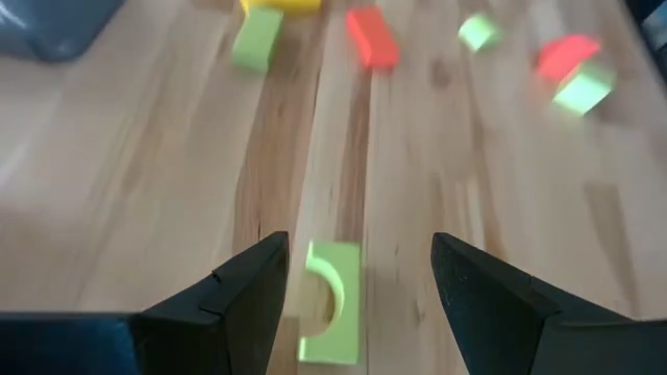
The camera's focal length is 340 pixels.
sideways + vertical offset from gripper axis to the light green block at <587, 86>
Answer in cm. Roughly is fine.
Right: 21 centimetres and up: 4 centimetres

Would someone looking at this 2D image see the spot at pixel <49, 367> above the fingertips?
No

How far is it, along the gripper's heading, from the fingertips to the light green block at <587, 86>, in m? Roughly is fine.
Roughly 0.21 metres

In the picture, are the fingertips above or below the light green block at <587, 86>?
Below

